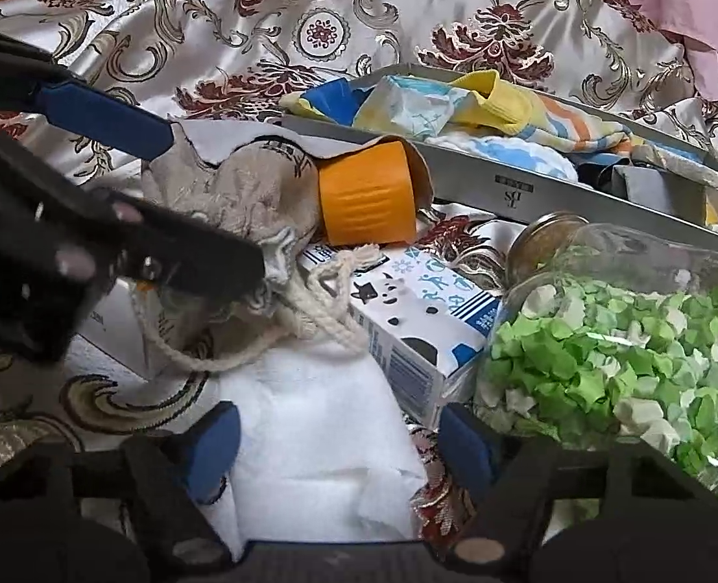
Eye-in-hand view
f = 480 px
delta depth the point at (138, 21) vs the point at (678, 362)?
Roughly 17.3 centimetres.
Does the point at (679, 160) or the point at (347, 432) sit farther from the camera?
The point at (679, 160).
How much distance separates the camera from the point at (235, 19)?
Roughly 49.9 centimetres.
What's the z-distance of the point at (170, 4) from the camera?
Roughly 37.0 centimetres.
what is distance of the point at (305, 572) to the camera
Roughly 5.2 centimetres.
